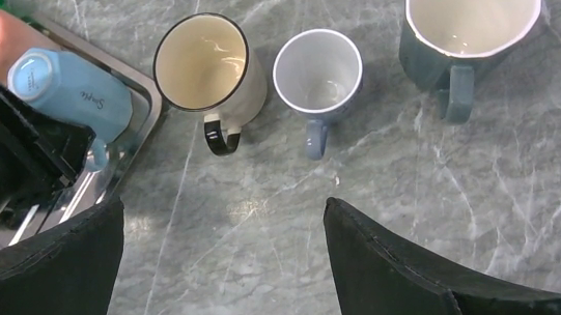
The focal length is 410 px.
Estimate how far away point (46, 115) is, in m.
0.37
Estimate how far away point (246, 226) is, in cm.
40.2
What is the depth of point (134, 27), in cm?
48.3
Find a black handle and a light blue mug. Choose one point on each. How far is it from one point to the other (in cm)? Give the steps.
Black handle: at (222, 148), depth ≈ 35.0 cm
Light blue mug: at (58, 82), depth ≈ 36.3 cm
Offset across the image ≈ 15.8 cm
Depth offset = 36.3 − 35.0 = 1.3 cm
Total distance = √(offset across the image² + depth offset²) = √(15.8² + 1.3²) = 15.9 cm
